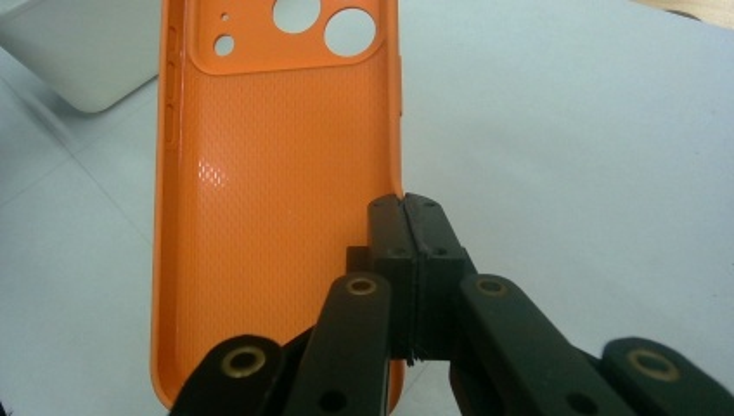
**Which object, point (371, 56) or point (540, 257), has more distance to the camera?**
Point (540, 257) is more distant.

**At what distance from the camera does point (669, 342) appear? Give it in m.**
The depth is 0.183 m.

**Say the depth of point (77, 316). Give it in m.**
0.228 m, roughly.

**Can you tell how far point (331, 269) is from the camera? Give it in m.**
About 0.113 m.

